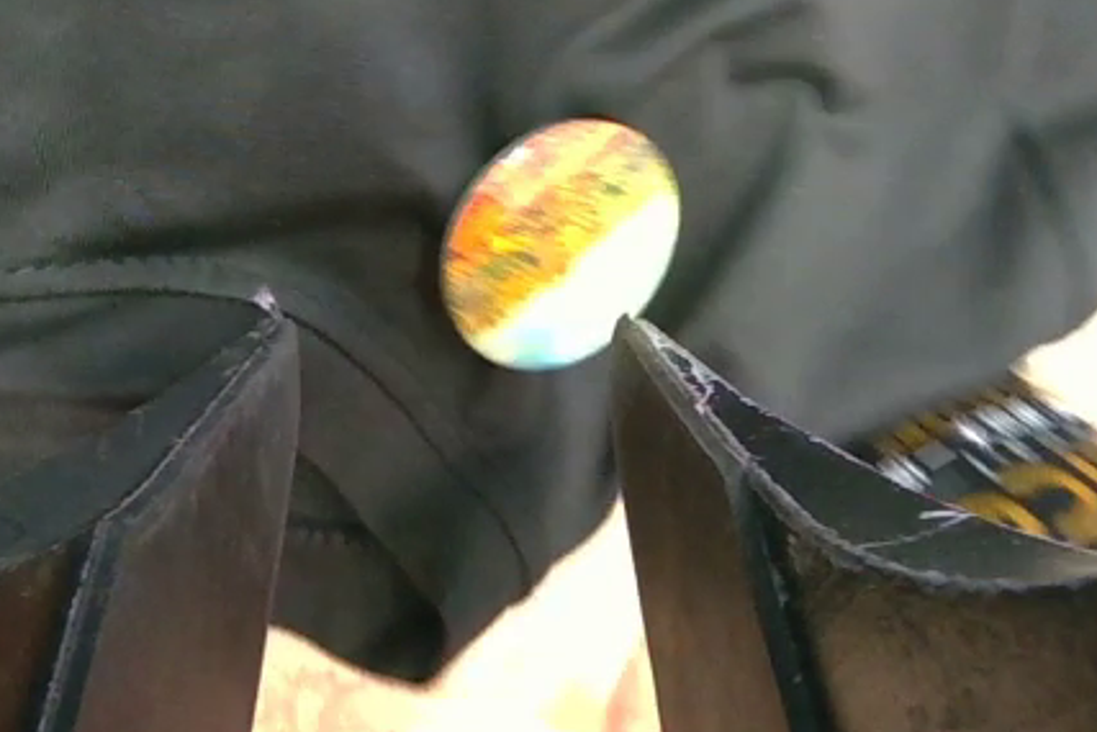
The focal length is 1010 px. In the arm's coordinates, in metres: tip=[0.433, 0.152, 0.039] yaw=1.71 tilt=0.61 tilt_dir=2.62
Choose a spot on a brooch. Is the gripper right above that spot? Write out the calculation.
Brooch: pixel (561, 242)
Going straight down, the gripper lands at: (412, 293)
Error right in the picture ≈ 0.021 m
Error up in the picture ≈ 0.010 m
Picture right, in the arm's axes = (cos(yaw), sin(yaw)) = (cos(1.71), sin(1.71)) = (-0.139, 0.990)
Picture up, in the arm's axes = (-sin(yaw), cos(yaw)) = (-0.990, -0.139)
Move = error right × picture right + error up × picture up = 0.021 × (-0.139, 0.990) + 0.010 × (-0.990, -0.139) = (-0.013, 0.019) m
Target = tip + move = (0.433, 0.152) + (-0.013, 0.019) = (0.420, 0.171) m
Length of the move = √((-0.013)² + 0.019²) = 0.023 m
Lined up (within 0.02 m)? 0.023 ≥ 0.02, so no
